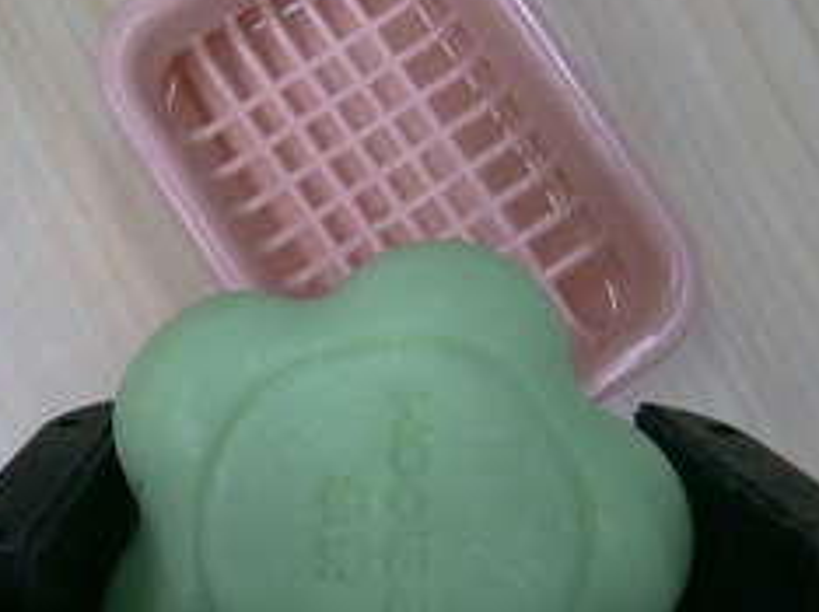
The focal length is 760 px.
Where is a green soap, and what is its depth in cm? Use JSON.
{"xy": [407, 554], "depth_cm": 7.1}
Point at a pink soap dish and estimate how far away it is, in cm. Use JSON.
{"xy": [355, 110], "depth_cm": 17.5}
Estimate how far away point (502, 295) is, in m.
0.077
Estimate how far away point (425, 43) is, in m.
0.172
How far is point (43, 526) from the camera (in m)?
0.068
